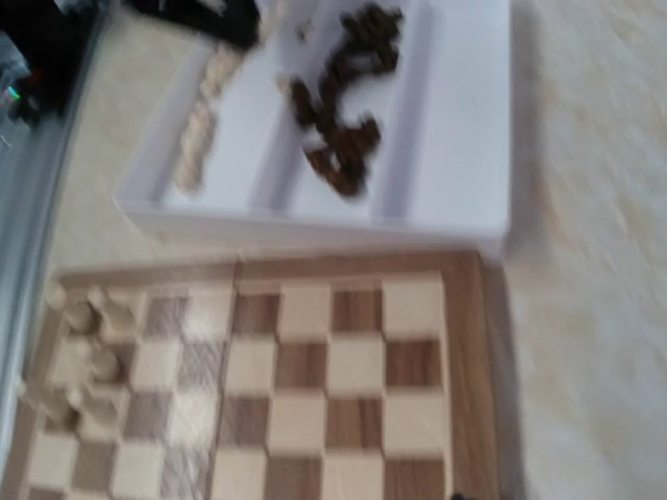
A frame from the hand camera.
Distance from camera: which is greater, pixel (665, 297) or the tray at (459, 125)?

It's the tray at (459, 125).

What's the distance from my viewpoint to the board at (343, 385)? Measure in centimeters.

The camera is 27.1 cm from the board at (343, 385).

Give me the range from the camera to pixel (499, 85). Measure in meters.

I'd say 0.392 m.

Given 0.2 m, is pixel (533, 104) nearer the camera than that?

no

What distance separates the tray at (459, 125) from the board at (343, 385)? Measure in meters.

approx 0.213 m

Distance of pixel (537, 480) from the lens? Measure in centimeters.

24.8 cm, roughly.

